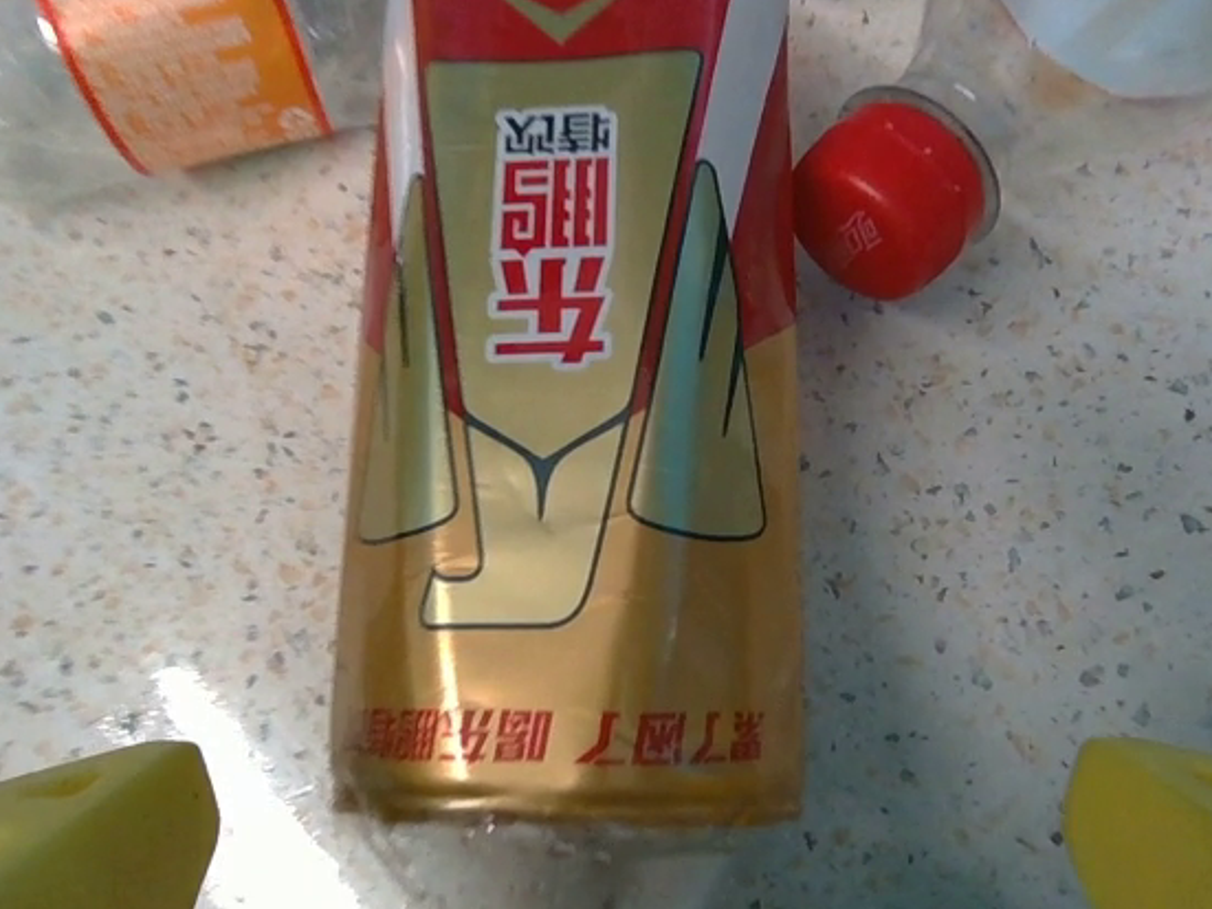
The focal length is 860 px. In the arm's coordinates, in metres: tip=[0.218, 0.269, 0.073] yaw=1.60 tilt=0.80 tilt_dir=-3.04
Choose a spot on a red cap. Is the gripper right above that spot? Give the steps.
Red cap: at (891, 196)
Where the gripper would land: (636, 784)
Error right in the image ≈ 0.039 m
Error up in the image ≈ 0.084 m
Image right, in the arm's axes = (cos(yaw), sin(yaw)) = (cos(1.60), sin(1.60)) = (-0.029, 1.000)
Image up, in the arm's axes = (-sin(yaw), cos(yaw)) = (-1.000, -0.029)
Move = error right * image right + error up * image up = 0.039 * (-0.029, 1.000) + 0.084 * (-1.000, -0.029) = (-0.085, 0.037) m
Target = tip + move = (0.218, 0.269) + (-0.085, 0.037) = (0.133, 0.306) m
Length of the move = sqrt((-0.085)^2 + 0.037^2) = 0.093 m
Lined up (within 0.02 m)? 0.093 >= 0.02, so no
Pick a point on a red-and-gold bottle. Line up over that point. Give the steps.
Red-and-gold bottle: at (577, 434)
Where the gripper would land: (636, 784)
Error right in the image ≈ -0.007 m
Error up in the image ≈ 0.039 m
Image right, in the arm's axes = (cos(yaw), sin(yaw)) = (cos(1.60), sin(1.60)) = (-0.029, 1.000)
Image up, in the arm's axes = (-sin(yaw), cos(yaw)) = (-1.000, -0.029)
Move = error right * image right + error up * image up = -0.007 * (-0.029, 1.000) + 0.039 * (-1.000, -0.029) = (-0.039, -0.008) m
Target = tip + move = (0.218, 0.269) + (-0.039, -0.008) = (0.179, 0.261) m
Length of the move = sqrt((-0.039)^2 + (-0.008)^2) = 0.040 m
Already lined up (within 0.02 m)? 0.040 >= 0.02, so no
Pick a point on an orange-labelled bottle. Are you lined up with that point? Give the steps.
Orange-labelled bottle: at (159, 38)
Where the gripper would land: (636, 784)
Error right in the image ≈ -0.088 m
Error up in the image ≈ 0.129 m
Image right, in the arm's axes = (cos(yaw), sin(yaw)) = (cos(1.60), sin(1.60)) = (-0.029, 1.000)
Image up, in the arm's axes = (-sin(yaw), cos(yaw)) = (-1.000, -0.029)
Move = error right * image right + error up * image up = -0.088 * (-0.029, 1.000) + 0.129 * (-1.000, -0.029) = (-0.126, -0.092) m
Target = tip + move = (0.218, 0.269) + (-0.126, -0.092) = (0.092, 0.177) m
Length of the move = sqrt((-0.126)^2 + (-0.092)^2) = 0.156 m
Lined up (within 0.02 m)? 0.156 >= 0.02, so no
